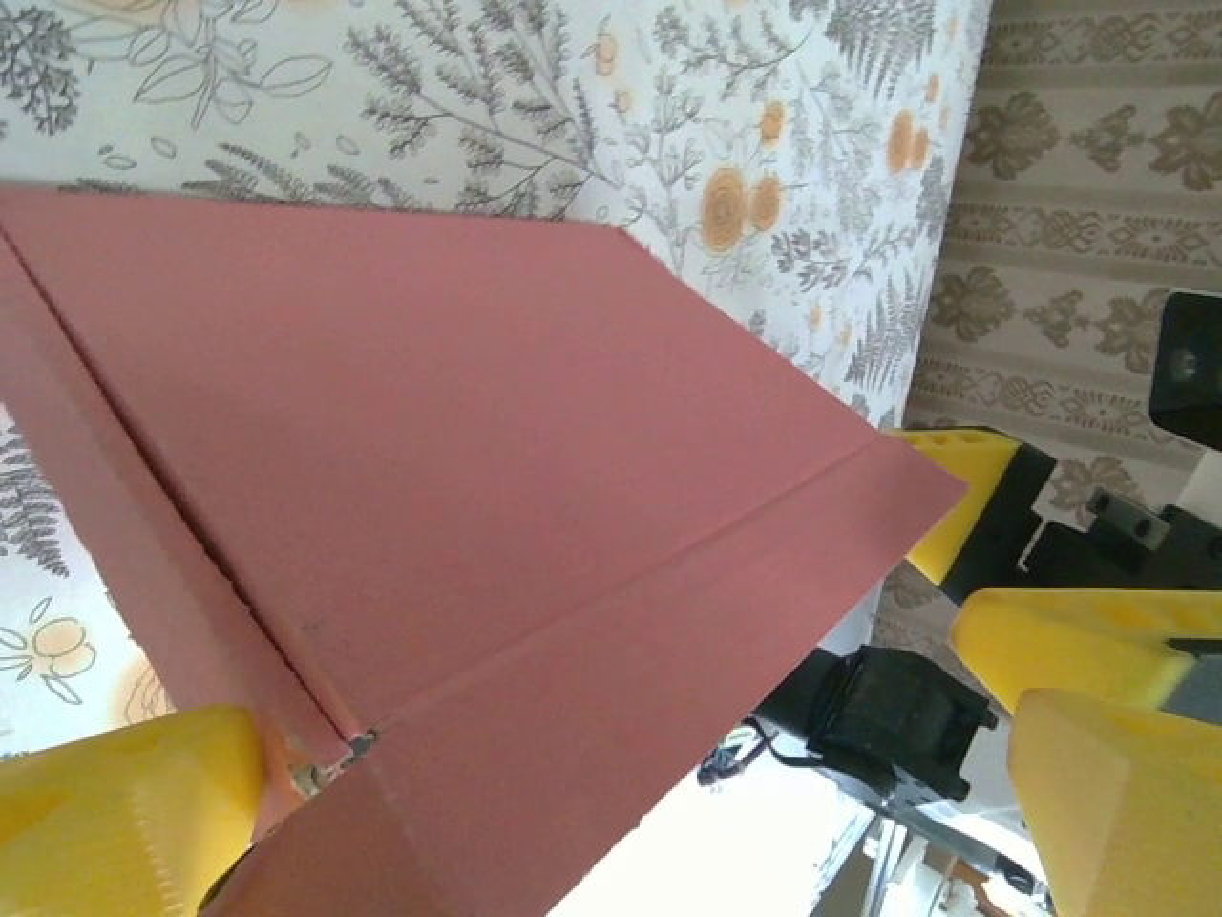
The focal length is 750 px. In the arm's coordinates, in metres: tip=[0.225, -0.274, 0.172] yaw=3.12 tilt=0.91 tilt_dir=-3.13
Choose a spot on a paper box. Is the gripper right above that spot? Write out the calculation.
Paper box: pixel (478, 459)
Where the gripper would land: (520, 669)
Error right in the picture: about 0.028 m, ignoring height (the point only appears left of the landing spot because of the viewpoint)
Error up in the picture: about 0.012 m
Picture right, in the arm's axes = (cos(yaw), sin(yaw)) = (cos(3.12), sin(3.12)) = (-1.000, 0.022)
Picture up, in the arm's axes = (-sin(yaw), cos(yaw)) = (-0.022, -1.000)
Move = error right * picture right + error up * picture up = 0.028 * (-1.000, 0.022) + 0.012 * (-0.022, -1.000) = (-0.028, -0.011) m
Target = tip + move = (0.225, -0.274) + (-0.028, -0.011) = (0.197, -0.285) m
Length of the move = sqrt((-0.028)^2 + (-0.011)^2) = 0.030 m
Lined up (within 0.02 m)? 0.030 >= 0.02, so no
